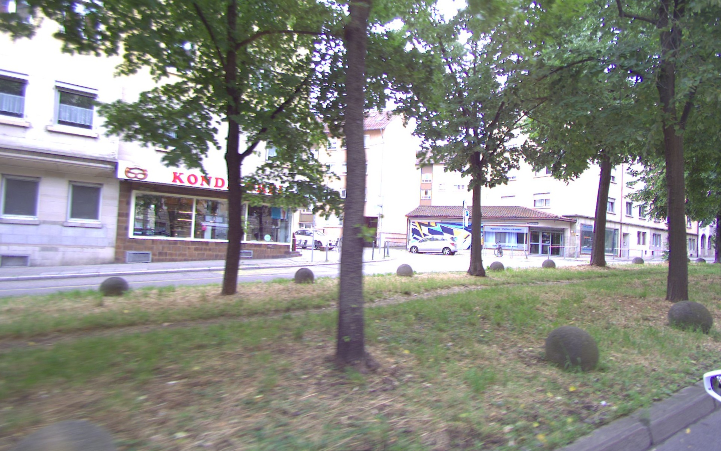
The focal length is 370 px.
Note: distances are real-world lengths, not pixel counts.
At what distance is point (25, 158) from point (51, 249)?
3.24 metres

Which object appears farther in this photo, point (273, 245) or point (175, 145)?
point (273, 245)

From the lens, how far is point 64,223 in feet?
46.2

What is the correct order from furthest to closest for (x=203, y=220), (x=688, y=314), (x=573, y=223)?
(x=573, y=223)
(x=203, y=220)
(x=688, y=314)

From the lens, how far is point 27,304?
6.11 metres

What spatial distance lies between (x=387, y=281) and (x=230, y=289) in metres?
3.54

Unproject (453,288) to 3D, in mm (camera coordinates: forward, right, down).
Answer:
(8561, 2080, 1327)

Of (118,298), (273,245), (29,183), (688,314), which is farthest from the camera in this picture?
(273,245)

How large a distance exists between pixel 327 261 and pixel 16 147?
12.0 meters

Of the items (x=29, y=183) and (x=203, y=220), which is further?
(x=203, y=220)

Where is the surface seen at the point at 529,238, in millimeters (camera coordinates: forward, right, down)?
(37043, 16660, 944)

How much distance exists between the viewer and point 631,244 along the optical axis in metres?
38.9

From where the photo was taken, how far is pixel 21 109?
13107 millimetres

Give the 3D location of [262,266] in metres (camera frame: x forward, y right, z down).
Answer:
(15.30, -4.18, 1.52)

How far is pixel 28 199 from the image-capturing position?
1380 cm

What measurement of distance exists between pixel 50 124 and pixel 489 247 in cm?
3096

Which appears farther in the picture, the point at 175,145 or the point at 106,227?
the point at 106,227

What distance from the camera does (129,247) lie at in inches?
594

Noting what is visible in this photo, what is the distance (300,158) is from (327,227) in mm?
33047

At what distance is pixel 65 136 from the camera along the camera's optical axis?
13570 millimetres

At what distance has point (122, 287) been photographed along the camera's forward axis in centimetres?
709

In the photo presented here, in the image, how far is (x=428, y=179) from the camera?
64.5 metres

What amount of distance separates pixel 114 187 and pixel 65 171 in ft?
5.41
